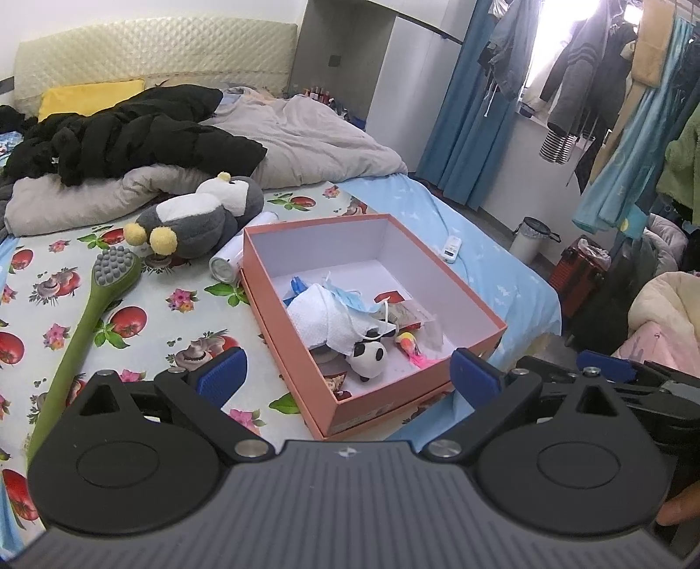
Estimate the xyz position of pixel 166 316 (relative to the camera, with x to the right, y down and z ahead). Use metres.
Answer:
(-0.304, 0.068, 0.480)

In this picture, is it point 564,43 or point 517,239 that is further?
point 517,239

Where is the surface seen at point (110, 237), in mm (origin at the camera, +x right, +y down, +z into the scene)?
(-521, -82, 573)

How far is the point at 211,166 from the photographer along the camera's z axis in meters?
0.700

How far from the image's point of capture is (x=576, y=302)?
59.88 inches

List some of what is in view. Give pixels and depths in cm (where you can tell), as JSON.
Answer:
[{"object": "small panda plush", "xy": [370, 357], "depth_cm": 44.7}, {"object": "green long-handled brush", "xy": [83, 328], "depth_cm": 38.2}, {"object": "remote", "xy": [451, 247], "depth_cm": 84.0}, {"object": "white cloth", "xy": [324, 317], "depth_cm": 42.9}, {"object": "black jacket", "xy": [131, 131], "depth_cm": 63.3}, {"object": "blue face mask", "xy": [350, 298]}]

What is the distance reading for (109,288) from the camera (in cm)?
44.8

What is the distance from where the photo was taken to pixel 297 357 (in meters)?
0.381

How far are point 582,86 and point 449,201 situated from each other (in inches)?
69.56

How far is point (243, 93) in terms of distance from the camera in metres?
1.222

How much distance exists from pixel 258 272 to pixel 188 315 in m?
0.152

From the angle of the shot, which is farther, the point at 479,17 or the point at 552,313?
the point at 479,17

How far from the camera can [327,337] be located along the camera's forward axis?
429mm

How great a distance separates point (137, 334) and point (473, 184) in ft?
8.119

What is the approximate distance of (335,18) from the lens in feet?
5.735

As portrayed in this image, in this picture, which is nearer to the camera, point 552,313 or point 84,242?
point 84,242

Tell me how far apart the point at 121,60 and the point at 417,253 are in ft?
6.234

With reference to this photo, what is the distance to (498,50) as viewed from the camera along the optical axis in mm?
1158
